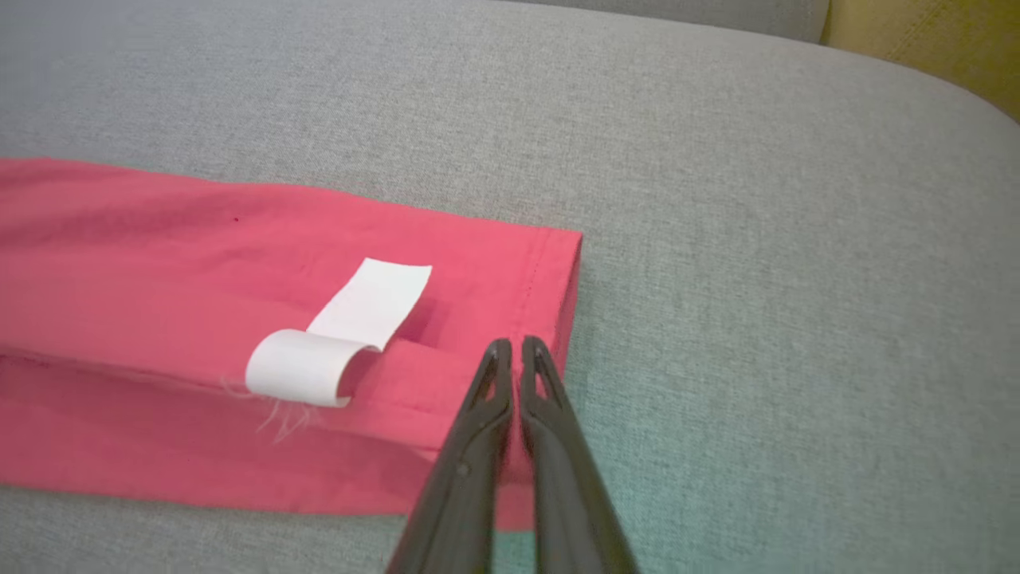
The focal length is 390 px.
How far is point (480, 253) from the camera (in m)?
0.16
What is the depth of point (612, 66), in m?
0.21
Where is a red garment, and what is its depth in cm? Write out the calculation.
Location: (164, 265)
Edge pixels: (258, 508), (292, 186)
Size in the image = √((292 - 258)² + (508 - 186)²) = 324 px
Physical size ≈ 12.9 cm
Depth = focal length × physical size / size in the image = 390 × 12.9 / 324 = 15.5 cm
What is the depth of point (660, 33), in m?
0.23
